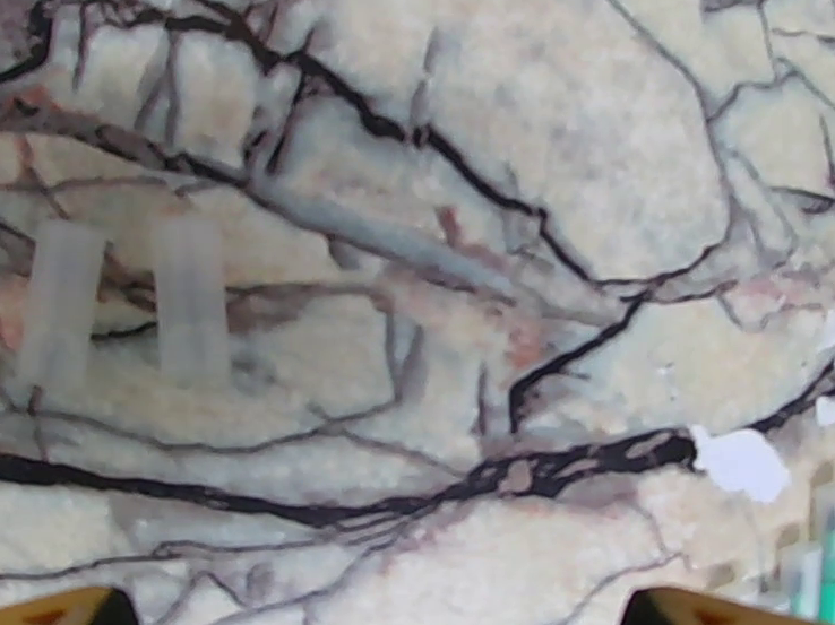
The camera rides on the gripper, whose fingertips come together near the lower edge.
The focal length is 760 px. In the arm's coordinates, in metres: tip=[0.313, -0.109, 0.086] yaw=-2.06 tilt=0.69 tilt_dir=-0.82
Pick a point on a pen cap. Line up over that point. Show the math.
Pen cap: at (833, 497)
Spot straight below the gripper: (254, 511)
Gap right in the image ≈ 0.200 m
Gap up in the image ≈ -0.019 m
Image right, in the arm's axes = (cos(yaw), sin(yaw)) = (cos(-2.06), sin(-2.06)) = (-0.470, -0.883)
Image up, in the arm's axes = (-sin(yaw), cos(yaw)) = (0.883, -0.470)
Move = gap right * image right + gap up * image up = 0.200 * (-0.470, -0.883) + (-0.019) * (0.883, -0.470) = (-0.111, -0.168) m
Target = tip + move = (0.313, -0.109) + (-0.111, -0.168) = (0.202, -0.277) m
Length of the move = sqrt((-0.111)^2 + (-0.168)^2) = 0.201 m
Already lined up (within 0.02 m)? 0.201 >= 0.02, so no
